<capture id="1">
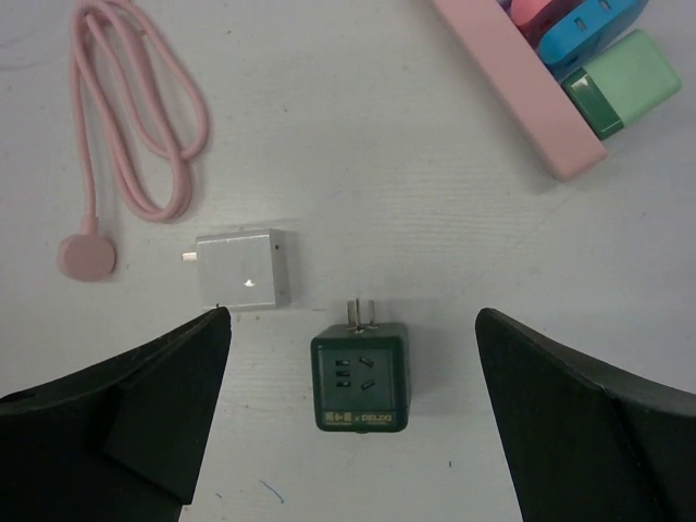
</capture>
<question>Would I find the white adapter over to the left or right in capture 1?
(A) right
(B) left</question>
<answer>(B) left</answer>
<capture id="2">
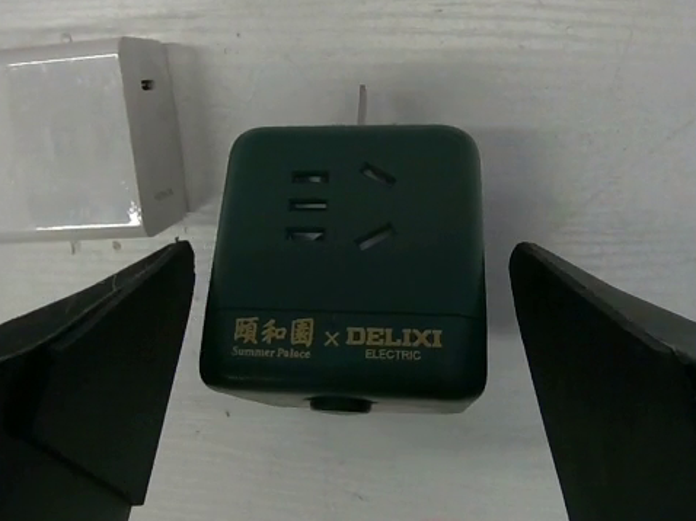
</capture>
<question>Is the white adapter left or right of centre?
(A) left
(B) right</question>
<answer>(A) left</answer>
